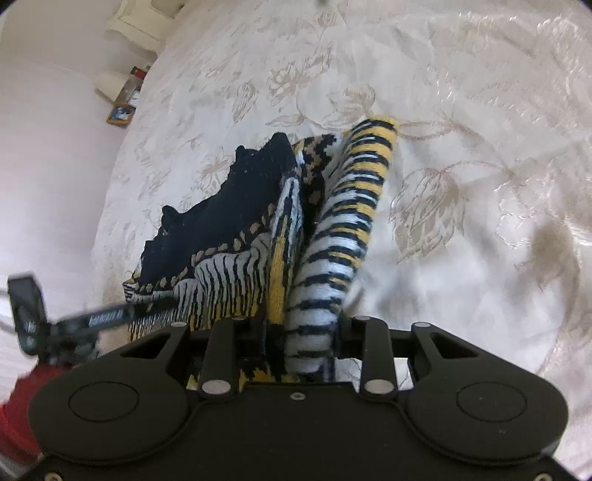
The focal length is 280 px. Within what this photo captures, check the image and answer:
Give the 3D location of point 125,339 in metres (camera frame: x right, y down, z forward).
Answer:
(-0.277, 0.147, 0.354)

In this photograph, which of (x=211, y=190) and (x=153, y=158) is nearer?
(x=211, y=190)

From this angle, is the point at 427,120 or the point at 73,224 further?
the point at 73,224

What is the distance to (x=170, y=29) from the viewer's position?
1.00 meters

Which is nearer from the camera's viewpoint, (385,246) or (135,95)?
(385,246)

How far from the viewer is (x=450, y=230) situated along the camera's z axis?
13.9cm

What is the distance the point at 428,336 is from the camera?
7.9 centimetres

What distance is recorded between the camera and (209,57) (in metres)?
0.48

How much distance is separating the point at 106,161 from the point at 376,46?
1564 mm

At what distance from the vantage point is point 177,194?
34.2cm

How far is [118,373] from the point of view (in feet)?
0.17

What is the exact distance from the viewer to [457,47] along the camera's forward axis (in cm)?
14.4

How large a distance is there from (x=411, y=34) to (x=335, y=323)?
0.24 meters

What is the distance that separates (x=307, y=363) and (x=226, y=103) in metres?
0.35

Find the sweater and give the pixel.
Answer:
(259, 237)

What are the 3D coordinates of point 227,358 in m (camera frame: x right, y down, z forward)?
(-0.020, 0.031, 0.069)

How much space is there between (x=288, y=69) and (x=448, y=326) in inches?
11.61

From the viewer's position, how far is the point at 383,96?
18.4cm
